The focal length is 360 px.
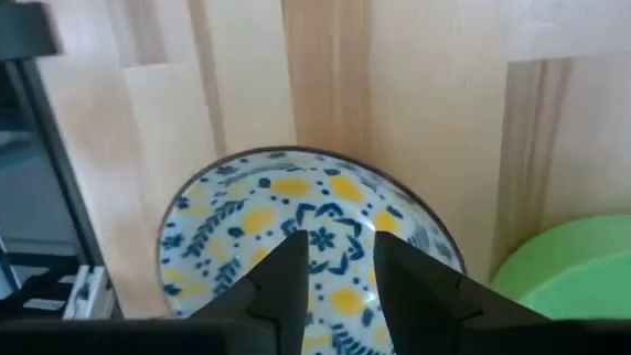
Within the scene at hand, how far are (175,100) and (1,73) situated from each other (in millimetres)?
105

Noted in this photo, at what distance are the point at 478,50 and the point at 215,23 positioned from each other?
11.4 centimetres

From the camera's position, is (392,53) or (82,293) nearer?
(392,53)

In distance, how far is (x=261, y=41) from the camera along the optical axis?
0.16 meters

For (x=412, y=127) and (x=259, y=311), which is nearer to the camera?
(x=259, y=311)

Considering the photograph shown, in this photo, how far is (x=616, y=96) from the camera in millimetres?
140

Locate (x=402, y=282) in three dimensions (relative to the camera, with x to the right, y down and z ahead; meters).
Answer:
(0.020, 0.024, 0.082)

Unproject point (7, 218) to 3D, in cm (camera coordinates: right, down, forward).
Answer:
(-21.1, 2.8, 23.6)

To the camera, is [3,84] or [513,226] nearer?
[513,226]

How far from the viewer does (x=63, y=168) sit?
0.21 metres

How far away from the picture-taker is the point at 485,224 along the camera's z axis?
167 mm

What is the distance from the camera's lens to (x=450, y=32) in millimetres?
145

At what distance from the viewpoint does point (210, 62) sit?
17.0cm

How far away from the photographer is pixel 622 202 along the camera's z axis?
15.2 centimetres

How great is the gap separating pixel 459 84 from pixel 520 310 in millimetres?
111

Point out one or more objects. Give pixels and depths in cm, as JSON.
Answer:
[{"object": "plain green bowl", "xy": [581, 270], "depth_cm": 12.0}]

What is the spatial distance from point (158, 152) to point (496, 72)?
6.62 inches

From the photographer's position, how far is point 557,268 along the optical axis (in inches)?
4.96
